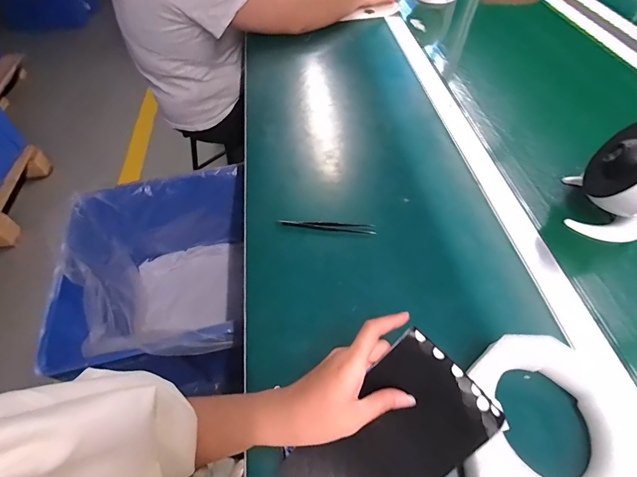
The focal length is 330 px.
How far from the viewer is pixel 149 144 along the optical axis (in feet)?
5.907

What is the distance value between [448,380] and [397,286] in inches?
5.51

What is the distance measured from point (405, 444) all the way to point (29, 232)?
174.0 cm

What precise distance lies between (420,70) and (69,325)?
0.869 m

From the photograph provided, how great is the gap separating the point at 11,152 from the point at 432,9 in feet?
6.097

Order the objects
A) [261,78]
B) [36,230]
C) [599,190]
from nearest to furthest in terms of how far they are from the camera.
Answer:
[599,190]
[261,78]
[36,230]

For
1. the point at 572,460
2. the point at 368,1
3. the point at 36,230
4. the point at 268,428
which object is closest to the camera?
the point at 268,428

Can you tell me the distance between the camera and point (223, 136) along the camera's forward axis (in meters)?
1.022

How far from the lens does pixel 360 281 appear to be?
0.407 meters

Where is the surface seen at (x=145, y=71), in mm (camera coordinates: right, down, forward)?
(-444, -429, 851)

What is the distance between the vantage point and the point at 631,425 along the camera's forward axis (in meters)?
0.293

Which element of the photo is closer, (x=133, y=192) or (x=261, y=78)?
(x=261, y=78)

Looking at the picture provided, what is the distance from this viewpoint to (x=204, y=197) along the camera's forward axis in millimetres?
834

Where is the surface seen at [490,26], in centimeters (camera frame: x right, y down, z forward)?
(70.9, -87.5, 137.0)

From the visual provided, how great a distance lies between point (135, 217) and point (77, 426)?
0.745 metres

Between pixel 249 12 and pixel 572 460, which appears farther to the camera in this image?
pixel 249 12

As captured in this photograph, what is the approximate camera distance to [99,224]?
0.787 metres

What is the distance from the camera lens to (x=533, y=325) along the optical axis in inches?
14.57

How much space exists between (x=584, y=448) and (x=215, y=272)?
0.806 meters

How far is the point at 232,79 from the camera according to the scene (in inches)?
35.98

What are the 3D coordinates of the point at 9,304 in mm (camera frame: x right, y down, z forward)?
(-1287, 274, 1384)

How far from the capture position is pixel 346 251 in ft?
1.424

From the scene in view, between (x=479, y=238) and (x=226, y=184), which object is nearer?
(x=479, y=238)
